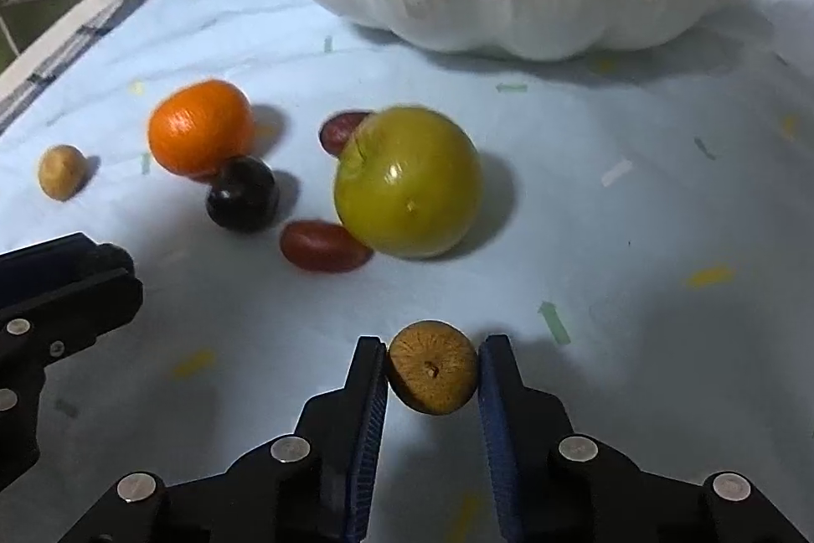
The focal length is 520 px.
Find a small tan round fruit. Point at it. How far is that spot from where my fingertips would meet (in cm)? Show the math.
Where the fingertips would meet: pixel (436, 353), depth: about 12.9 cm
Small tan round fruit: pixel (431, 369), depth: about 11.1 cm
Ahead = object depth - fingertip depth = 11.1 - 12.9 = -1.8 cm
Right of the fingertips: about -0.1 cm
Down from the fingertips: about -0.2 cm
Total distance = sqrt(ahead^2 + right^2 + down^2) = sqrt((-1.8)^2 + (-0.1)^2 + (-0.2)^2) = 1.8 cm
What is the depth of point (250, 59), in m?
0.257
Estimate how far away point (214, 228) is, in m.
0.186
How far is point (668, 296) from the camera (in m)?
0.153
